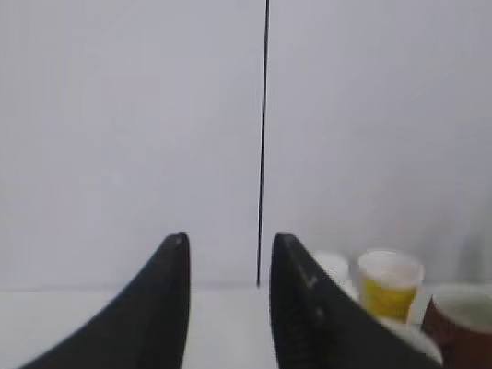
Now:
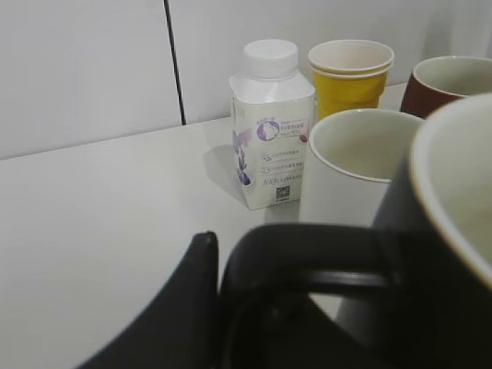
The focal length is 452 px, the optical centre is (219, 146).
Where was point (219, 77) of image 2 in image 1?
hidden
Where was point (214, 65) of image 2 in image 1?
hidden
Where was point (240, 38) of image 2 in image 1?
[313, 232]
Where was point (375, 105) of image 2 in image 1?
[405, 313]
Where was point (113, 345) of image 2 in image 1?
on the gripper
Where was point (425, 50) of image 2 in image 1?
[459, 264]
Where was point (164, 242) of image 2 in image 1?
out of view
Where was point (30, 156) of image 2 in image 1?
hidden
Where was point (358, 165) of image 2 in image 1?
hidden
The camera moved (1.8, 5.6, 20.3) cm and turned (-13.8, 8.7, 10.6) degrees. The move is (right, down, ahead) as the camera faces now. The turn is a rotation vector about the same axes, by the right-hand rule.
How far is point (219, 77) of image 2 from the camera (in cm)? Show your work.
Match in image 1: hidden, so can't triangulate
Depth ~ 47.1 cm
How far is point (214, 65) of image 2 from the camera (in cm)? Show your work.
Match in image 1: hidden, so can't triangulate
Depth ~ 46.4 cm
